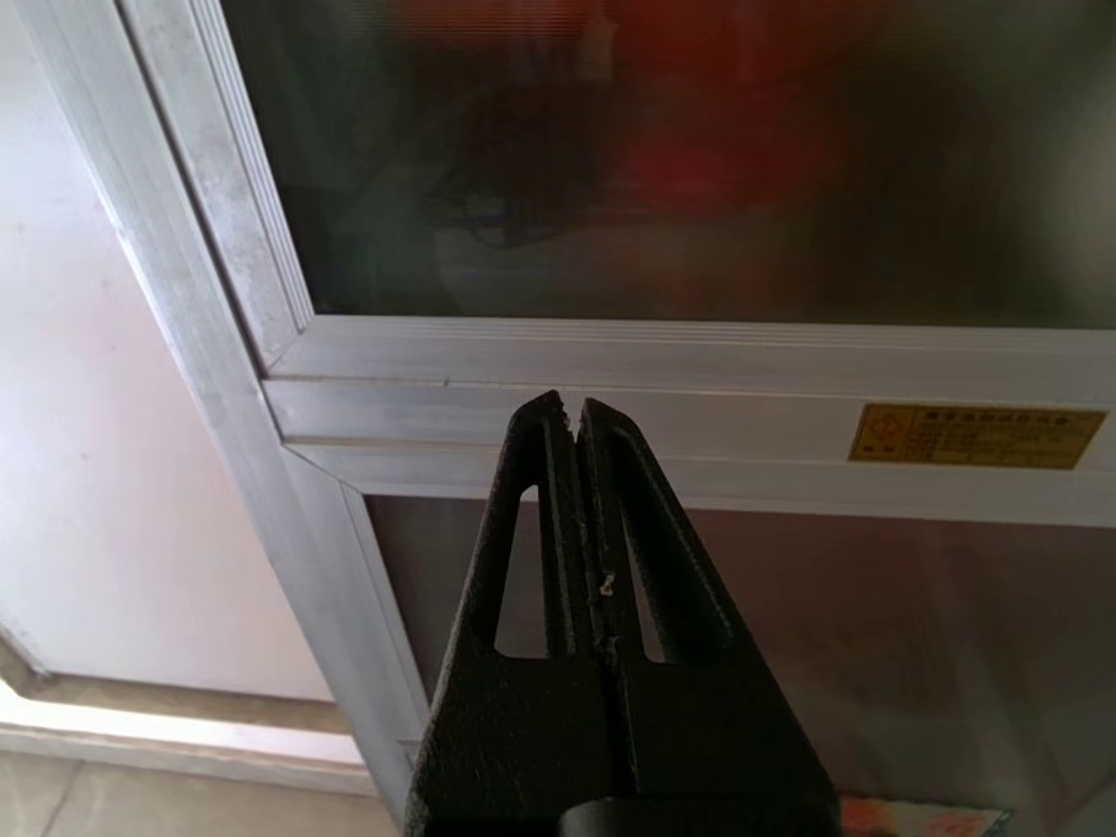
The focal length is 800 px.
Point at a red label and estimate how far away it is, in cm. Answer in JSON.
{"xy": [926, 820], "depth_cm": 58.0}
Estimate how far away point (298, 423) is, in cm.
36.7
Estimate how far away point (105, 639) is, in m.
1.039
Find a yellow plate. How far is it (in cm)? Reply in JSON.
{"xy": [975, 435], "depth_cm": 31.2}
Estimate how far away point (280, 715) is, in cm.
107.8
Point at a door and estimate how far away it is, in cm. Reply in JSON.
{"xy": [699, 159], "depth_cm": 26.0}
